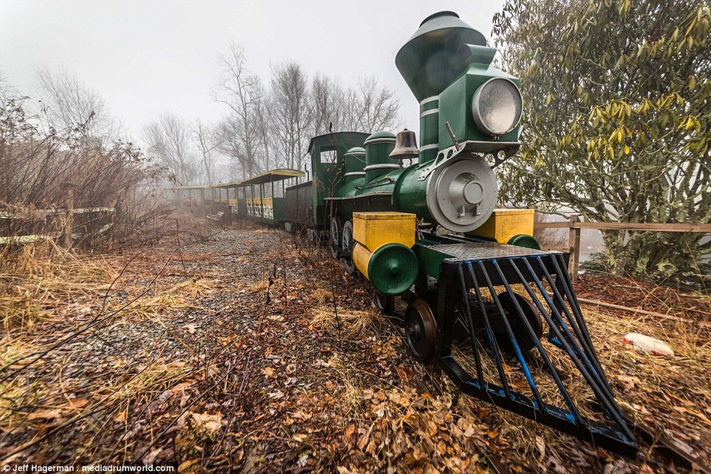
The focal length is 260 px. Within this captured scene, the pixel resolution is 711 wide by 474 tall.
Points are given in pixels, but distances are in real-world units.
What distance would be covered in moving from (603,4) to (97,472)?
24.4 ft

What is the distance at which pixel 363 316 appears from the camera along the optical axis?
3109 mm

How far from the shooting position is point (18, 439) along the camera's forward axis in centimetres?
140

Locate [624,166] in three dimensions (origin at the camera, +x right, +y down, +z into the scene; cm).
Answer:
(474, -124, 451)

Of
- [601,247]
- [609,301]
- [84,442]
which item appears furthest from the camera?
[601,247]

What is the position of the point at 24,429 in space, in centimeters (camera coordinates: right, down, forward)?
(-190, 110, 147)

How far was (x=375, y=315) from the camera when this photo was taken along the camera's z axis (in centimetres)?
311

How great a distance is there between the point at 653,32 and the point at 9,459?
27.0 feet

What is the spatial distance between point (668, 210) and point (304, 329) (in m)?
6.78

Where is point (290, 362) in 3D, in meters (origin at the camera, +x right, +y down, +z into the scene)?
(-0.58, 1.13, 2.29)

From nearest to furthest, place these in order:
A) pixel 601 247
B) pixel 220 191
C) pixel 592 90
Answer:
pixel 592 90, pixel 601 247, pixel 220 191

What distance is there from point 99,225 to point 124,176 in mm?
1637

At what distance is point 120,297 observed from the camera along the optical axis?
339 centimetres

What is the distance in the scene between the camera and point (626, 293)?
400cm

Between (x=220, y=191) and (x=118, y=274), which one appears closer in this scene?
(x=118, y=274)

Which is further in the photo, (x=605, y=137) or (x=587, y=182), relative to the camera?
(x=587, y=182)

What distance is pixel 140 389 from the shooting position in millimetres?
1843

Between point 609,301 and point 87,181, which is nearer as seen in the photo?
point 609,301

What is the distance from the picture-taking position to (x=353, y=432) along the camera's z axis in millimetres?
1640

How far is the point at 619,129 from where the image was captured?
131 inches

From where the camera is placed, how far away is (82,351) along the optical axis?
2.26 m

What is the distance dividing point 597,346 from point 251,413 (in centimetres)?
318

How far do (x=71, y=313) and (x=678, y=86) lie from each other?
870cm
